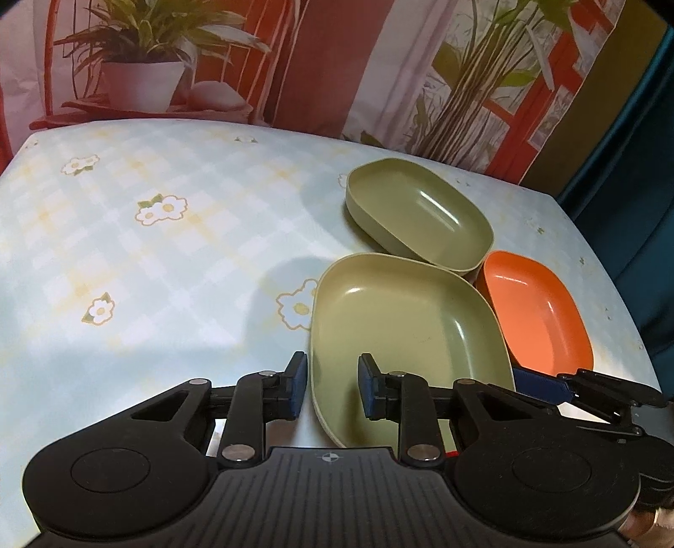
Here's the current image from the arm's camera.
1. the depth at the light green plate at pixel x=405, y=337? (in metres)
0.195 m.
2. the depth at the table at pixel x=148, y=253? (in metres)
0.197 m.
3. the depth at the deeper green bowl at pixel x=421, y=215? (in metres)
0.303 m.
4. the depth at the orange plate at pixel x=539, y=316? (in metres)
0.273 m.
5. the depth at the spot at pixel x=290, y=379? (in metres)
0.107 m.
